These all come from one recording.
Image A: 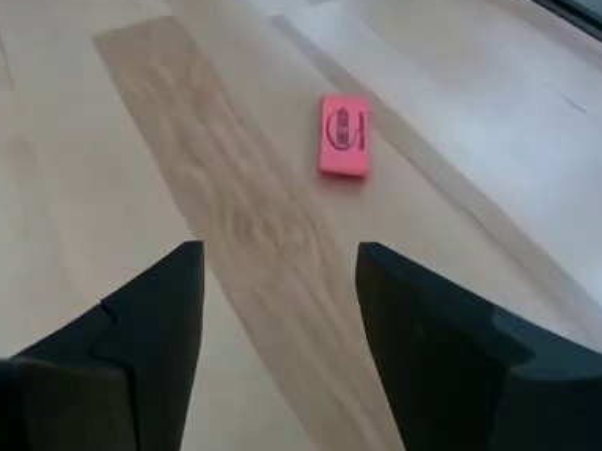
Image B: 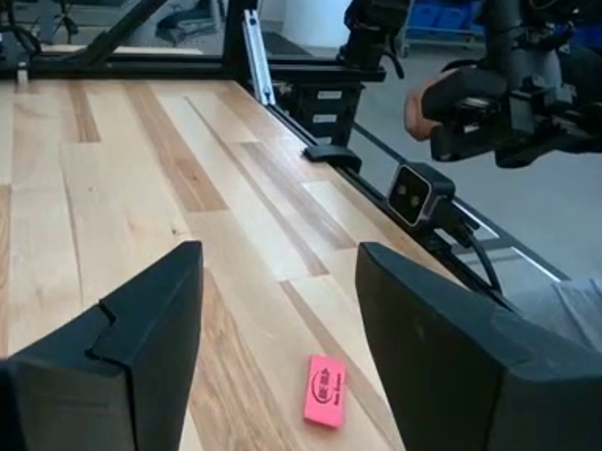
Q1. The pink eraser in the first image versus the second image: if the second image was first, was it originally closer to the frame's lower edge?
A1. Yes.

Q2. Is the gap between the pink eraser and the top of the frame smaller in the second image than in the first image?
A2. No.

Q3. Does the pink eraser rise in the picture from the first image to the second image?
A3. No.

